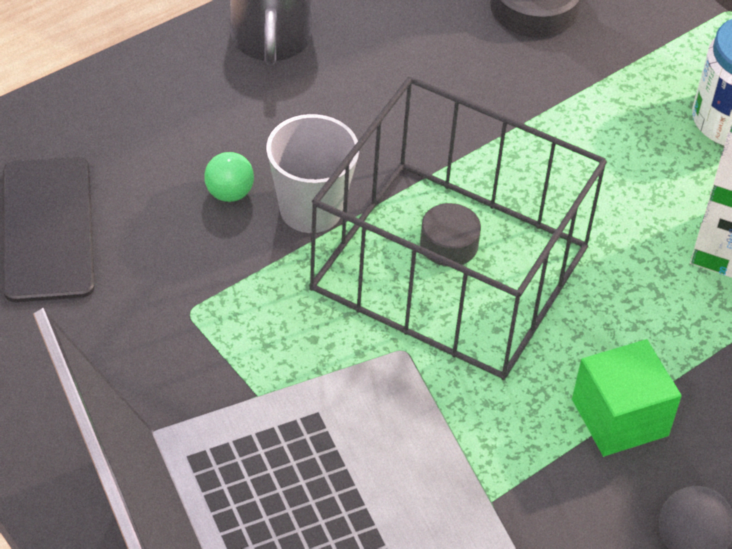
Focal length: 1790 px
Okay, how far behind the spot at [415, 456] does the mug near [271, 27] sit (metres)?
0.22m
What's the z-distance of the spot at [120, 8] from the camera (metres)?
3.00m
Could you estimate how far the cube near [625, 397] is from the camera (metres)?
1.38m
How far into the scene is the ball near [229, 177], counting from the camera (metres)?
1.54m
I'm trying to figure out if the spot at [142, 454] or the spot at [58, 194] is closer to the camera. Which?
the spot at [142, 454]
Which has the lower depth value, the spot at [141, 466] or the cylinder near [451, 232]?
the spot at [141, 466]
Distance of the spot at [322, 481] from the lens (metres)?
1.38m
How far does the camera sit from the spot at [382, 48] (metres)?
1.70m
